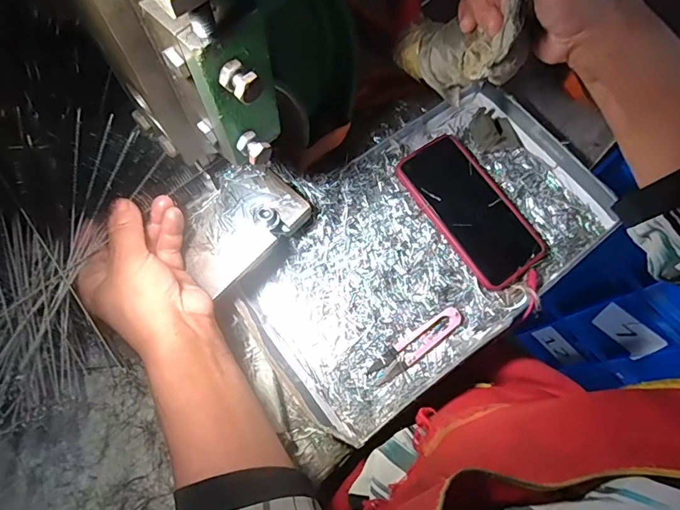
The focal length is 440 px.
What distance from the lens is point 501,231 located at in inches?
17.41

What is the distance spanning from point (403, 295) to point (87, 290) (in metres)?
0.27

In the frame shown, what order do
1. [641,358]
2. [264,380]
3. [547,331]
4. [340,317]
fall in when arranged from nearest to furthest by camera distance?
[264,380] → [340,317] → [641,358] → [547,331]

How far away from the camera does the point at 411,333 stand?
0.42 meters

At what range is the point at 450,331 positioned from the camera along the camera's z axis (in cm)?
42.0

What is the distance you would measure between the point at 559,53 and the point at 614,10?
37 millimetres

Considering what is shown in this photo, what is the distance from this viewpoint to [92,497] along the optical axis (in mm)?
367

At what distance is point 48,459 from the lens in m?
0.38

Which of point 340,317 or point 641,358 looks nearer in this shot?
point 340,317

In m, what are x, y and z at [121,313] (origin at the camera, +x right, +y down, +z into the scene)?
(-0.140, 0.038, 0.285)

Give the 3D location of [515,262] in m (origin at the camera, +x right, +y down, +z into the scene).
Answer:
(0.171, 0.008, 0.431)

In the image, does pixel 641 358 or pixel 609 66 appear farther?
pixel 641 358

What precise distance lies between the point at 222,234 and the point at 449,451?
0.24 metres

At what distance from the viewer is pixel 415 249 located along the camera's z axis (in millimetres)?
437

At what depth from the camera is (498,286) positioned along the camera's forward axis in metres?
0.43

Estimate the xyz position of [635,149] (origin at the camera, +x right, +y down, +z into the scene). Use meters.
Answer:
(0.198, -0.071, 0.297)

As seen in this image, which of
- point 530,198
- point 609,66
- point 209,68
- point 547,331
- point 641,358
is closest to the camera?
point 209,68

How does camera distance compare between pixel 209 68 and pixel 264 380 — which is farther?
pixel 264 380

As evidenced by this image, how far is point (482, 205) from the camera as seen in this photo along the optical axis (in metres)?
0.45

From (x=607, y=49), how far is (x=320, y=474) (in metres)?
0.37

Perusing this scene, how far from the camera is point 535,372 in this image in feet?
1.47

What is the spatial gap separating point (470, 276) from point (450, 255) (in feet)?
0.09

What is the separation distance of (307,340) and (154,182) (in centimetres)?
19.0
